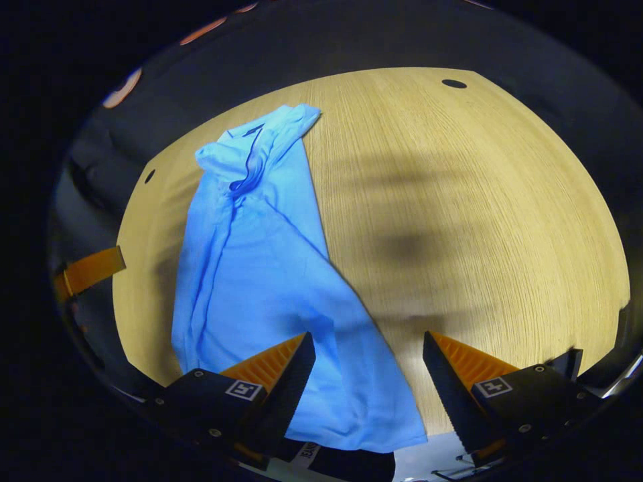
Out of the spot at (467, 369) and the spot at (255, 110), the one further from the camera is the spot at (255, 110).
In the real scene, the spot at (404, 132) and the spot at (191, 252) are separated by 12.7 inches, point to point.
Measured from the camera, the spot at (298, 278) is 7.4 inches away.
Measured in 3D, the distance from the spot at (255, 110) to the spot at (393, 403) is 23.6 inches.
From the camera's viewpoint, the farther of the spot at (191, 252) and the spot at (393, 403) is the spot at (191, 252).
The distance from the camera to the spot at (444, 166) is 7.6 inches.
The estimated depth of the spot at (404, 132) from the camera is 9.0 inches.
Measured point to point, the spot at (444, 166) and the spot at (467, 369) are 8.6 inches apart.
